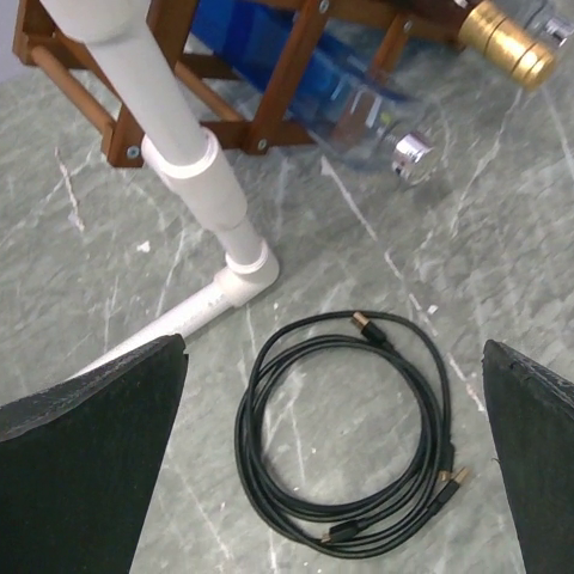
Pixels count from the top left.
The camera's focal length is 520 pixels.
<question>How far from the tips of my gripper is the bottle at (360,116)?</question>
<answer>roughly 271 mm</answer>
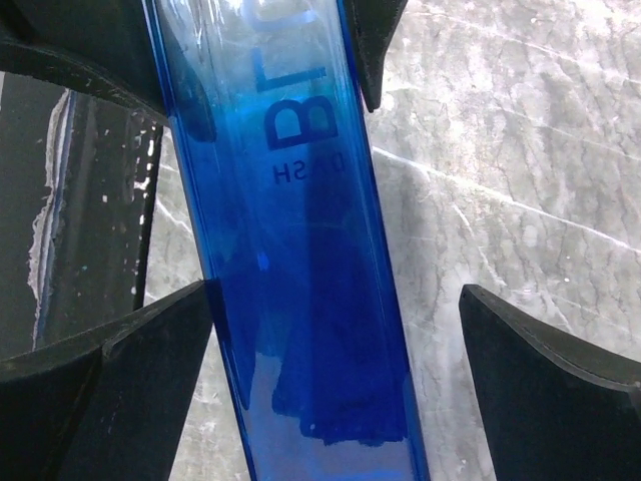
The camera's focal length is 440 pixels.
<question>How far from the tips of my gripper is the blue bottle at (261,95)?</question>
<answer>roughly 67 mm</answer>
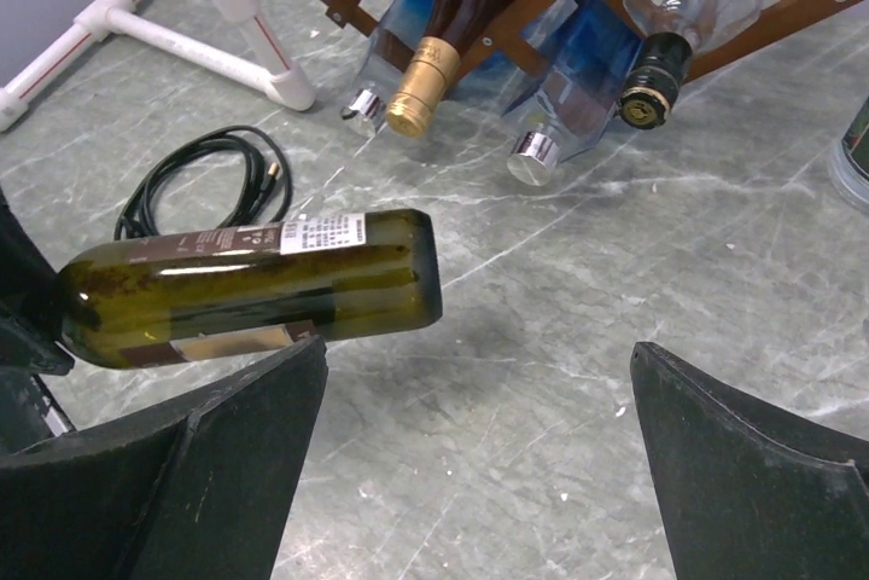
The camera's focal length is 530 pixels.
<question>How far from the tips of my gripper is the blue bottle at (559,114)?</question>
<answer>roughly 264 mm</answer>
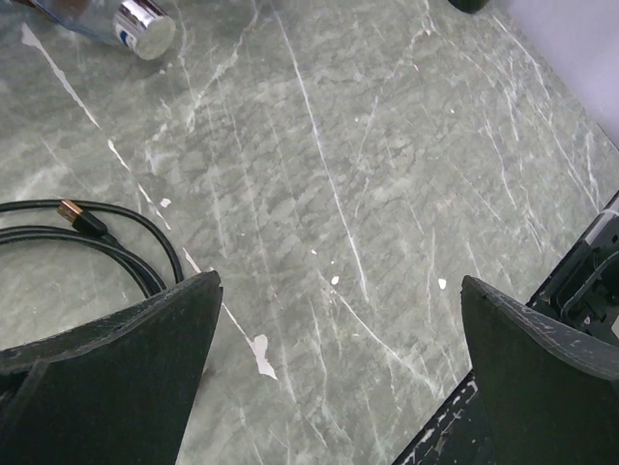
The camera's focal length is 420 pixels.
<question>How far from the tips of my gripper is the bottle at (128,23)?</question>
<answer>roughly 237 mm</answer>
